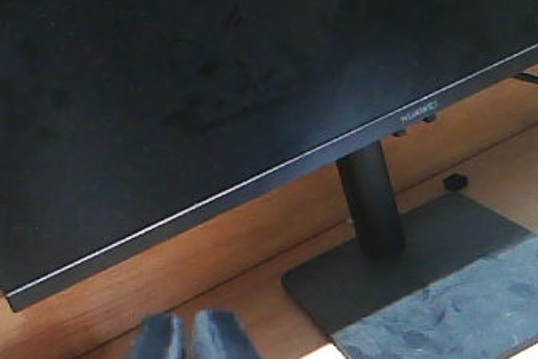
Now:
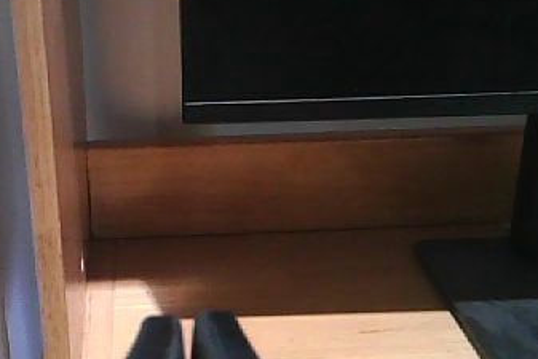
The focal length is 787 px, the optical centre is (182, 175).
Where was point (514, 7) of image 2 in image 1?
[269, 85]
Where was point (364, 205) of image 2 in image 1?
[224, 258]
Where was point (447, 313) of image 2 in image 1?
[331, 347]
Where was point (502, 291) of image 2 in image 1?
[369, 303]
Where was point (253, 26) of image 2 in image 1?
[40, 200]
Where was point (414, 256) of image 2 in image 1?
[284, 291]
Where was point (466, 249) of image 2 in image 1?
[327, 267]
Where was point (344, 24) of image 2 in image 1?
[124, 163]
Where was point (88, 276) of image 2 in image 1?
out of view
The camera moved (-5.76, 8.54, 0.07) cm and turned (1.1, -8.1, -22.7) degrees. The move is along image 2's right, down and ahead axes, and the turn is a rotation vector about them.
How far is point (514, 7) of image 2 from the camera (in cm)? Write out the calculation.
Match in image 1: (269, 85)
Lens distortion: small
With the camera's turn undone = (269, 85) rotated by (-1.1, 8.1, 22.7) degrees = (407, 161)
Disparity in y = 161 − 7 = 154 px
Pixels from centre = 161 − 175 = -14 px
Depth = (focal length × move down − pixels from centre × move ahead) / disparity = (787 × 8.54 − (-14) × 0.07) / 154 = (6720.98 − (-0.98)) / 154 = 6721.96 / 154 = 43.6 cm
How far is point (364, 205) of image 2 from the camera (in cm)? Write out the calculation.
Match in image 1: (224, 258)
Lens distortion: small
With the camera's turn undone = (224, 258) rotated by (-1.1, 8.1, 22.7) degrees = (295, 306)
Disparity in y = 306 − 205 = 101 px
Pixels from centre = 306 − 175 = 131 px
Depth = (focal length × move down − pixels from centre × move ahead) / disparity = (787 × 8.54 − 131 × 0.07) / 101 = (6720.98 − 9.17) / 101 = 6711.81 / 101 = 66.5 cm
